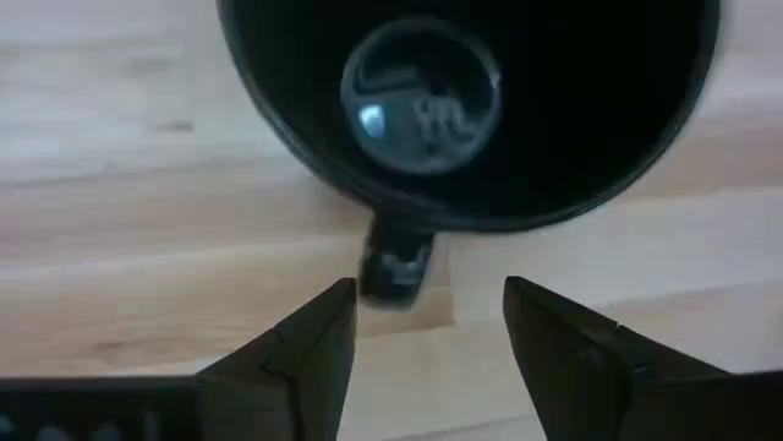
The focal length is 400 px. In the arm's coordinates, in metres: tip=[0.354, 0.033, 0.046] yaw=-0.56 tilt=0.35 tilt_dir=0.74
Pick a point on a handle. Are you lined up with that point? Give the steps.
Handle: at (398, 245)
Where the gripper would land: (428, 288)
Gap right in the image ~ -0.009 m
Gap up in the image ~ 0.013 m
Image right, in the arm's axes = (cos(yaw), sin(yaw)) = (cos(-0.56), sin(-0.56)) = (0.847, -0.531)
Image up, in the arm's axes = (-sin(yaw), cos(yaw)) = (0.531, 0.847)
Move = gap right * image right + gap up * image up = -0.009 * (0.847, -0.531) + 0.013 * (0.531, 0.847) = (-0.001, 0.016) m
Goal = tip + move = (0.354, 0.033) + (-0.001, 0.016) = (0.353, 0.049) m
Length of the move = sqrt((-0.001)**2 + 0.016**2) = 0.016 m
Lined up (within 0.02 m)? 0.016 < 0.02, so yes
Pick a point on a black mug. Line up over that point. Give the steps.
Black mug: at (534, 92)
Where the gripper would land: (428, 288)
Gap right in the image ~ 0.045 m
Gap up in the image ~ 0.067 m
Image right, in the arm's axes = (cos(yaw), sin(yaw)) = (cos(-0.56), sin(-0.56)) = (0.847, -0.531)
Image up, in the arm's axes = (-sin(yaw), cos(yaw)) = (0.531, 0.847)
Move = gap right * image right + gap up * image up = 0.045 * (0.847, -0.531) + 0.067 * (0.531, 0.847) = (0.074, 0.033) m
Goal = tip + move = (0.354, 0.033) + (0.074, 0.033) = (0.428, 0.066) m
Length of the move = sqrt(0.074**2 + 0.033**2) = 0.081 m
Lined up before moving (within 0.02 m)? 0.081 >= 0.02, so no
